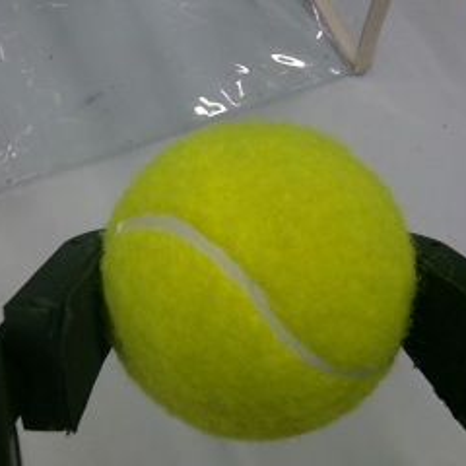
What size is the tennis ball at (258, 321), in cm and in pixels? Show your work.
Real span: about 5.7 cm
Endpoints: (258, 123), (258, 437)
Apparent span = 437 - 123 = 314 px
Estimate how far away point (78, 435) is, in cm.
17.7
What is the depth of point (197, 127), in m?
0.233
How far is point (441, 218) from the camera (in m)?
0.230
